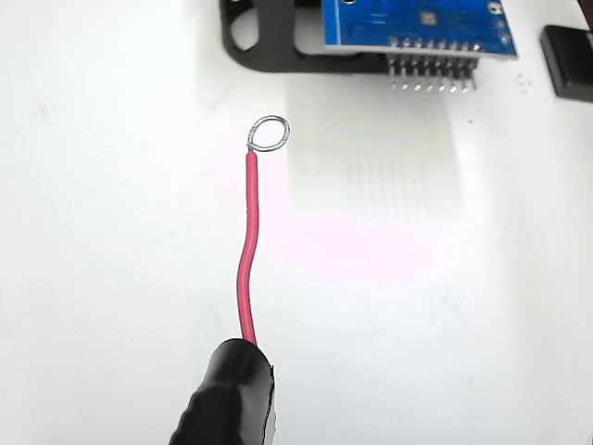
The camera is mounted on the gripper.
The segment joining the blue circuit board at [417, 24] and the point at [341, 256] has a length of 117 millimetres.
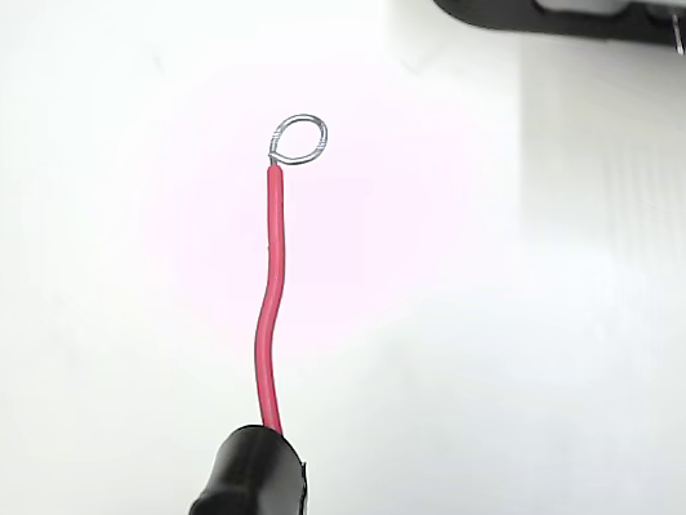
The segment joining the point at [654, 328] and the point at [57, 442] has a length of 204 millimetres.
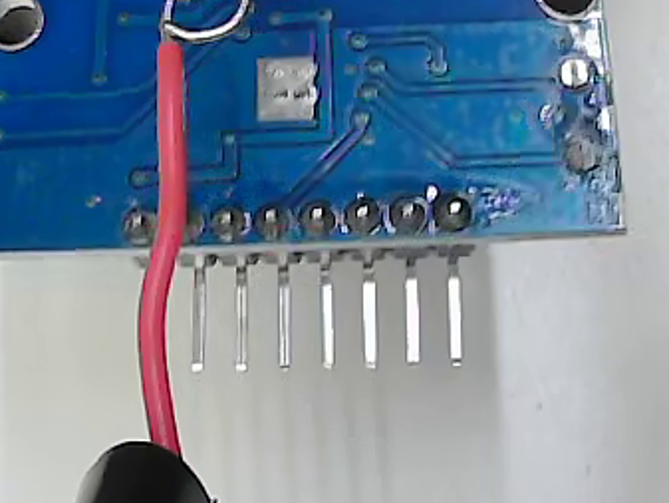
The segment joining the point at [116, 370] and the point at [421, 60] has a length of 99 millimetres.
